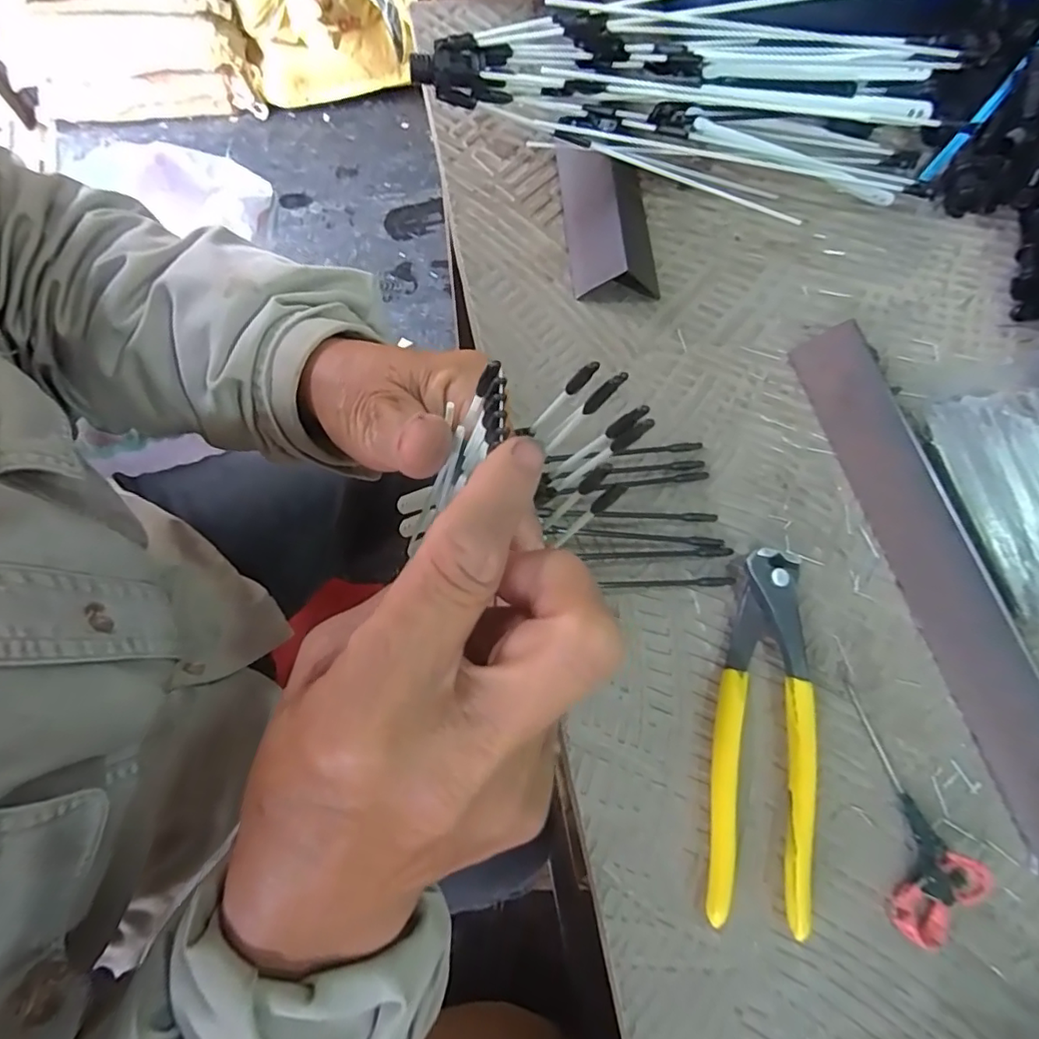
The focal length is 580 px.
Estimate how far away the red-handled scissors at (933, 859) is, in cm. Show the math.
Edges: (843, 678), (992, 885)
Actual span across the line of sight ≈ 11.9 cm
Apparent span = √((992 - 843)² + (885 - 678)²) = 255 px
Distance from the camera = focal length × actual span / apparent span = 580 × 11.9 / 255 = 27.1 cm
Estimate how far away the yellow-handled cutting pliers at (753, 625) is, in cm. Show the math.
Edges: (741, 564), (728, 917)
Actual span across the line of sight ≈ 16.5 cm
Apparent span = √((741 - 728)² + (917 - 564)²) = 353 px
Distance from the camera = focal length × actual span / apparent span = 580 × 16.5 / 353 = 27.1 cm
